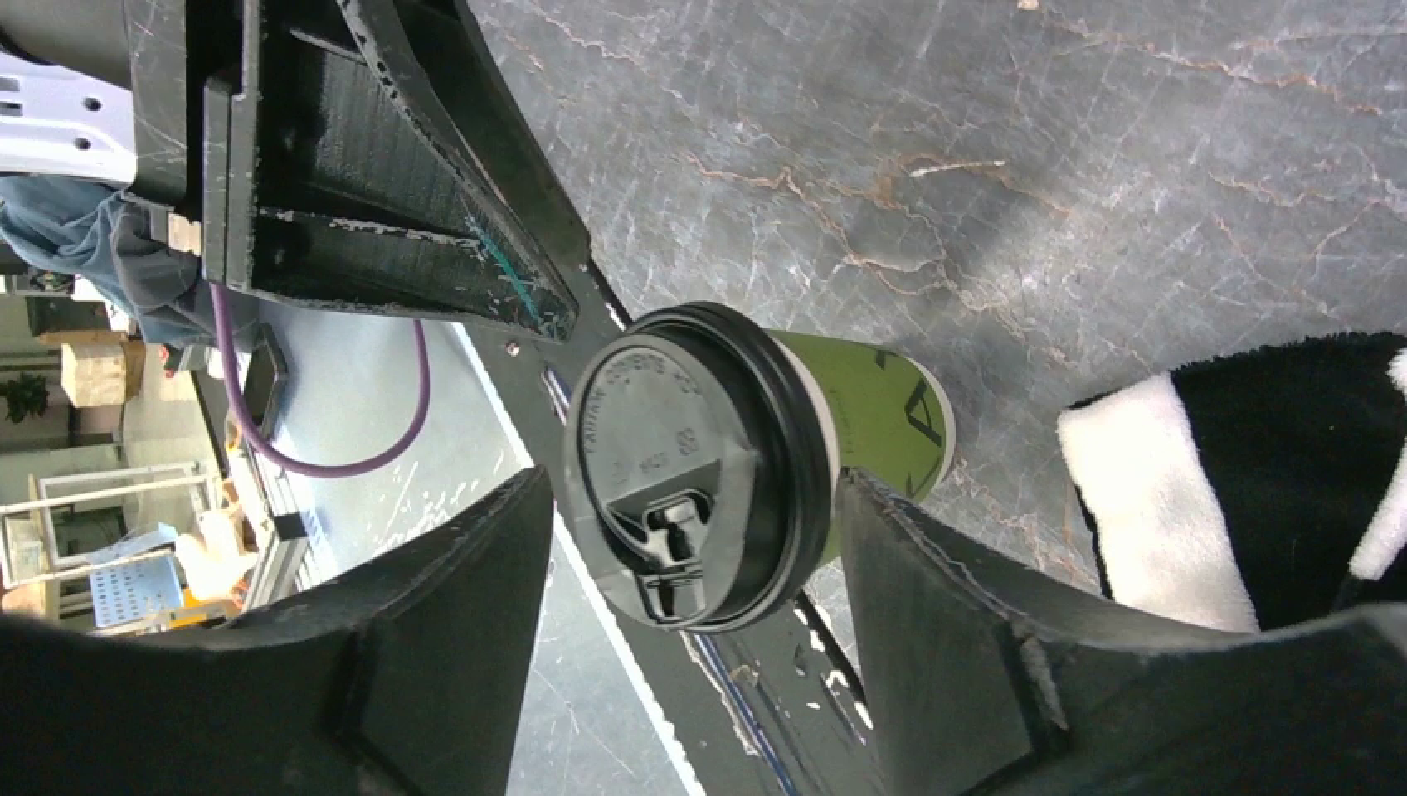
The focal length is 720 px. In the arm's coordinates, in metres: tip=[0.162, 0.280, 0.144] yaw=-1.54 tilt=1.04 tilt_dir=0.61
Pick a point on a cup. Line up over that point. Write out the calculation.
Cup: pixel (730, 410)
Where the gripper would land: (737, 471)
Offset right in the picture: about -0.002 m
Offset up in the picture: about 0.013 m
Picture right, in the arm's axes = (cos(yaw), sin(yaw)) = (cos(-1.54), sin(-1.54)) = (0.031, -1.000)
Picture up, in the arm's axes = (-sin(yaw), cos(yaw)) = (1.000, 0.031)
Move = offset right * picture right + offset up * picture up = -0.002 * (0.031, -1.000) + 0.013 * (1.000, 0.031) = (0.013, 0.002) m
New position = tip + move = (0.162, 0.280) + (0.013, 0.002) = (0.175, 0.282) m
Length of the move = sqrt(0.013^2 + 0.002^2) = 0.013 m
Lined up before the move (within 0.02 m)? 0.013 < 0.02, so yes
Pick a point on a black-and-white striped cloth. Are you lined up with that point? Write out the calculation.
Black-and-white striped cloth: pixel (1238, 460)
Where the gripper would land: (737, 471)
Offset right in the picture: about 0.079 m
Offset up in the picture: about -0.002 m
Picture right, in the arm's axes = (cos(yaw), sin(yaw)) = (cos(-1.54), sin(-1.54)) = (0.031, -1.000)
Picture up, in the arm's axes = (-sin(yaw), cos(yaw)) = (1.000, 0.031)
Move = offset right * picture right + offset up * picture up = 0.079 * (0.031, -1.000) + (-0.002) * (1.000, 0.031) = (0.000, -0.079) m
New position = tip + move = (0.162, 0.280) + (0.000, -0.079) = (0.162, 0.201) m
Length of the move = sqrt(0.000^2 + (-0.079)^2) = 0.079 m
Lined up (within 0.02 m)? 0.079 >= 0.02, so no
